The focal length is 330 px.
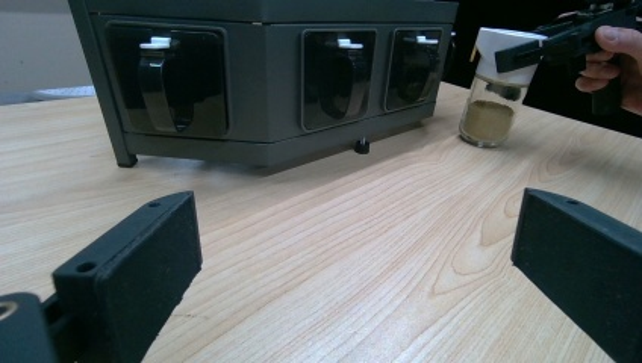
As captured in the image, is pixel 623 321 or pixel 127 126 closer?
pixel 623 321

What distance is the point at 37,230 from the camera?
0.206 metres

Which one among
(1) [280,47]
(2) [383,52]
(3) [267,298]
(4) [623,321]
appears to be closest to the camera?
(4) [623,321]

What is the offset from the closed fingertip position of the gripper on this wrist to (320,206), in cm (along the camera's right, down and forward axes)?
(-1.0, 1.1, 14.2)

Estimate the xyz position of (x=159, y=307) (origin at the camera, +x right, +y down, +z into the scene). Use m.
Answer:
(-0.037, 0.029, 0.076)

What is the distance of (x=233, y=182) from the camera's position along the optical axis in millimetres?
276

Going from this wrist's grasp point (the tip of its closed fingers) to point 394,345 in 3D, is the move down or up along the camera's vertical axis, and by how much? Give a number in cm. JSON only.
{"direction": "down", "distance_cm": 7.1}

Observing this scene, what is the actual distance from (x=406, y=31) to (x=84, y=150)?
32.1 cm

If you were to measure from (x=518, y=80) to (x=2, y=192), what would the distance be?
1.518 feet

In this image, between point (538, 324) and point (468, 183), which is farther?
point (468, 183)

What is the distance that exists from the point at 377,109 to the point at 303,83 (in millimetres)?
110

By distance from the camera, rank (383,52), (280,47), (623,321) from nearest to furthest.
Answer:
(623,321), (280,47), (383,52)

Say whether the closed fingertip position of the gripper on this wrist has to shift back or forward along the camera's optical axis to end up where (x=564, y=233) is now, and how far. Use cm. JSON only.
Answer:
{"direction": "back", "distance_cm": 3.6}

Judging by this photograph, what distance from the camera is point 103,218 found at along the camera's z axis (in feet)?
0.727

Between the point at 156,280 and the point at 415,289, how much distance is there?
15.4 cm

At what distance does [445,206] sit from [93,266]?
25.7cm

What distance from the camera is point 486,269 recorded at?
0.210m

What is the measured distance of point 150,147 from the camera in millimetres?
271

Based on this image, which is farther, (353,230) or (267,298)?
(353,230)

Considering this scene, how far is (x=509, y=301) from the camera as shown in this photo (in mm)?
189

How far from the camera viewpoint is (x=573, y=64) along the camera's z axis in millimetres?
343

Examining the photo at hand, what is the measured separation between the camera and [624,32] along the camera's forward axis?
301 millimetres

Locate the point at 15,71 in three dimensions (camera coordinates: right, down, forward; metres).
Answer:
(-1.098, -0.398, 1.177)

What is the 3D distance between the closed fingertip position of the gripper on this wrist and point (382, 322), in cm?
8.8

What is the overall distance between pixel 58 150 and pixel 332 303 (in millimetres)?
289

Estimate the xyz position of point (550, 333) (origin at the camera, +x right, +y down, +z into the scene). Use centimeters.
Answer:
(12.1, 8.0, 17.2)

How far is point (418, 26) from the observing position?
322 mm
